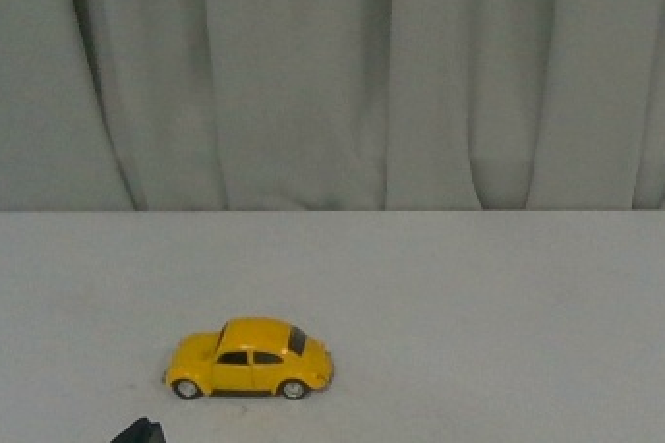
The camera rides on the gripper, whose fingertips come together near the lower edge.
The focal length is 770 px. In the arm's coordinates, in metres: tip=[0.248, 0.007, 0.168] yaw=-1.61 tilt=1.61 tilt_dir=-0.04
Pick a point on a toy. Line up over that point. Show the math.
Toy: at (258, 356)
Going straight down, the gripper lands: below the image
Error right in the image ≈ -0.087 m
Error up in the image ≈ 0.296 m
Image right, in the arm's axes = (cos(yaw), sin(yaw)) = (cos(-1.61), sin(-1.61)) = (-0.039, -0.999)
Image up, in the arm's axes = (-sin(yaw), cos(yaw)) = (0.999, -0.039)
Move = error right × image right + error up × image up = -0.087 × (-0.039, -0.999) + 0.296 × (0.999, -0.039) = (0.299, 0.075) m
Target = tip + move = (0.248, 0.007) + (0.299, 0.075) = (0.547, 0.082) m
Length of the move = √(0.299² + 0.075²) = 0.308 m
Lined up before moving (within 0.02 m)? 0.308 ≥ 0.02, so no
